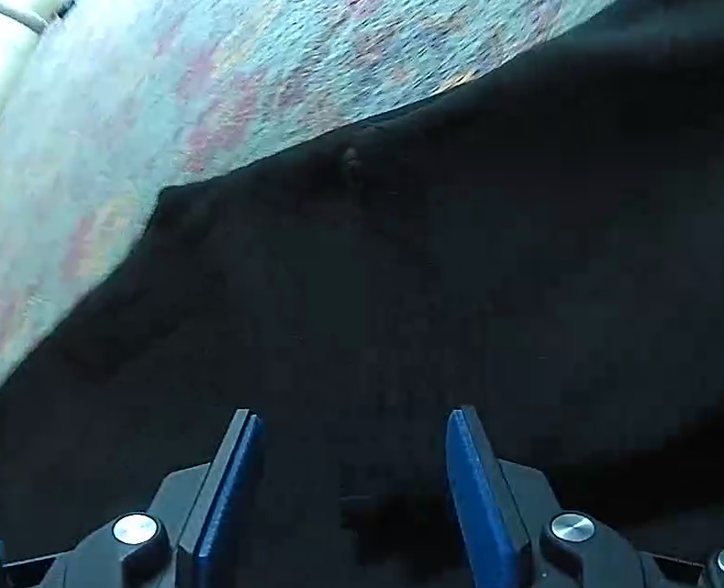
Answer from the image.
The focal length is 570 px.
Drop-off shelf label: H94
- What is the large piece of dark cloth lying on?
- The dark cloth is lying on a multicoloured patterned surface that looks like a carpet.
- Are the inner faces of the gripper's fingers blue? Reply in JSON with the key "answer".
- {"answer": "yes"}
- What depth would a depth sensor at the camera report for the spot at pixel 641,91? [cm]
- The depth is 16.8 centimetres.
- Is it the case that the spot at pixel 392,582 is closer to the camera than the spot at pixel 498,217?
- Yes
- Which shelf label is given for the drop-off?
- The drop-off shelf label is H94.
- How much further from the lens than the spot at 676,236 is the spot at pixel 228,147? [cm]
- Depth difference is 20.1 centimetres.
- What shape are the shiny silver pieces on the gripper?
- The shiny silver pieces on the gripper are round.
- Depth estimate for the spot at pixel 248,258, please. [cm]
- It's 25.2 centimetres away.
